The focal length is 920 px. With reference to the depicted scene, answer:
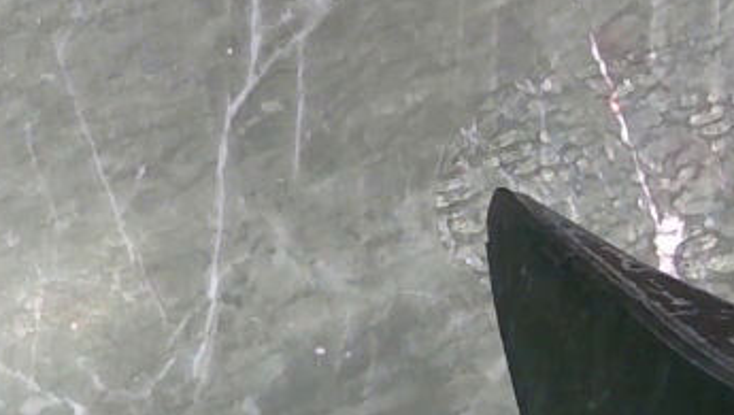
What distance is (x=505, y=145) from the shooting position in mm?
393

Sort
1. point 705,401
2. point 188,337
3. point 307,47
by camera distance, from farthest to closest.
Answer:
point 307,47 → point 188,337 → point 705,401

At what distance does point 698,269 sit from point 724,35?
106 millimetres

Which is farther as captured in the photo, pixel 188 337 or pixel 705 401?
pixel 188 337

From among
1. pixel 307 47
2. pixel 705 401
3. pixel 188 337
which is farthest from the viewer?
pixel 307 47

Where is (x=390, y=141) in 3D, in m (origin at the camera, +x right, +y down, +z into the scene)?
(0.009, -0.028, 0.384)

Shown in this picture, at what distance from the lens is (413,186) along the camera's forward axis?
38.3 centimetres

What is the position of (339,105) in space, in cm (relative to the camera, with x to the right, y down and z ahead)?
(-1.2, -4.3, 38.1)

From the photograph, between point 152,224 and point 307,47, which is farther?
point 307,47

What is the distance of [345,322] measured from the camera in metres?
0.369

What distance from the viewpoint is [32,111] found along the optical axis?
0.355 meters

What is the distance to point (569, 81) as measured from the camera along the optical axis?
40.3cm

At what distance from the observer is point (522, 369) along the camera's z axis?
13.7cm

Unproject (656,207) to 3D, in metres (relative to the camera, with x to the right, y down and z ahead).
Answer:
(0.119, -0.001, 0.402)

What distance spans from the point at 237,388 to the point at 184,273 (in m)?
0.048

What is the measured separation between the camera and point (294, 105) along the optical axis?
1.239 ft

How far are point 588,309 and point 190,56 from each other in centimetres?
29.0

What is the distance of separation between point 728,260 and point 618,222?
4.9cm

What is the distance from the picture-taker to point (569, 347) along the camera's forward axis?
11.6cm

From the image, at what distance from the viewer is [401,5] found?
393 millimetres

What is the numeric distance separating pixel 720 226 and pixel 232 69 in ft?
0.703

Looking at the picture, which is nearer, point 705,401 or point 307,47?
point 705,401

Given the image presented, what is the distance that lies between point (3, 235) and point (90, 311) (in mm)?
45
